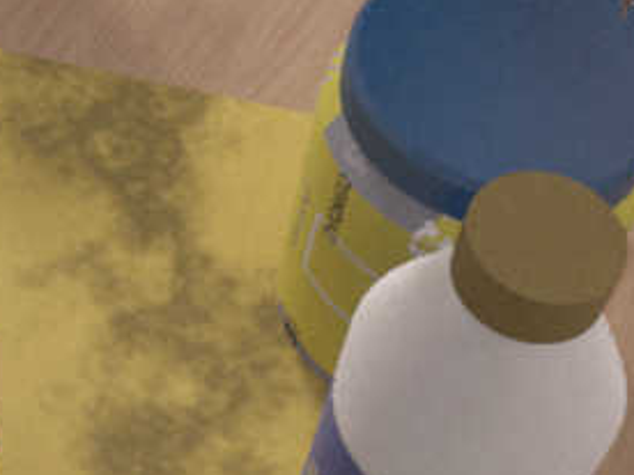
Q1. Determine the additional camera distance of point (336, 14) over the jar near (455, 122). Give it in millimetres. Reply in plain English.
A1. 157 millimeters, approximately.

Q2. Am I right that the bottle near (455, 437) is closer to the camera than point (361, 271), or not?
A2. Yes

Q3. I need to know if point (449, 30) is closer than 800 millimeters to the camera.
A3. Yes

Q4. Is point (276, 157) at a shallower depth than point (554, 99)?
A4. No

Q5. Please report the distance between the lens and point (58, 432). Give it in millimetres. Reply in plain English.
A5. I'd estimate 426 millimeters.

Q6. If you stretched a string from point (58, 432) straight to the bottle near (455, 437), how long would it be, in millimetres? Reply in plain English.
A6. 145 millimeters or so.

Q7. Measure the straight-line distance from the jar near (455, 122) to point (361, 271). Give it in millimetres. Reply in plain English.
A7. Just about 47 millimeters.

